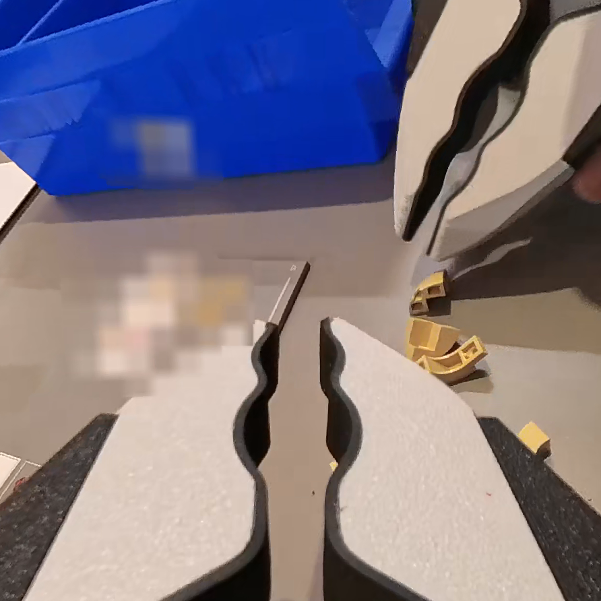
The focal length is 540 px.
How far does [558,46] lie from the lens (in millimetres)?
177

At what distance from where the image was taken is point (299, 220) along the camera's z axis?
292mm

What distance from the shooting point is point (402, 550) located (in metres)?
0.067

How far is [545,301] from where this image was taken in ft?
0.669

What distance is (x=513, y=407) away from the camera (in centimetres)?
18.0

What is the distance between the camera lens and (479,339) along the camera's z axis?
0.630 feet

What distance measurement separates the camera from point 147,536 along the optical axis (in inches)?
2.70
